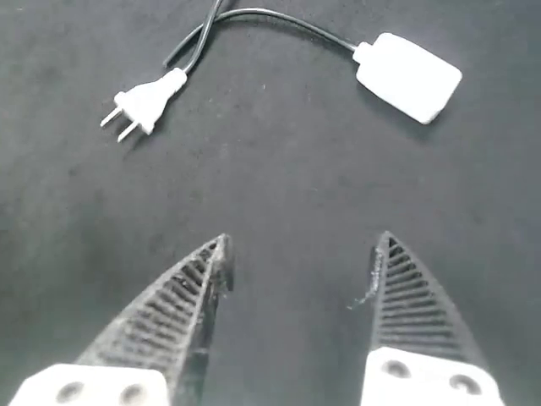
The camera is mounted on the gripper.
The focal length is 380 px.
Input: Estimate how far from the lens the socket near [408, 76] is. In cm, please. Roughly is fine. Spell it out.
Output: Twenty-two centimetres.
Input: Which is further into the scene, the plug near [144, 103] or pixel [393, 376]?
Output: The plug near [144, 103].
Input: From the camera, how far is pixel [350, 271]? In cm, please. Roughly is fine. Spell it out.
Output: Twenty-one centimetres.
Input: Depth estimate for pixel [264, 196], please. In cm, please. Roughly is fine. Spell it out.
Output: Twenty-one centimetres.
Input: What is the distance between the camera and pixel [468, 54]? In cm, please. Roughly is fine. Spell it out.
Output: Twenty-four centimetres.
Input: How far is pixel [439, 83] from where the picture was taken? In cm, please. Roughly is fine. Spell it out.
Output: Twenty-two centimetres.
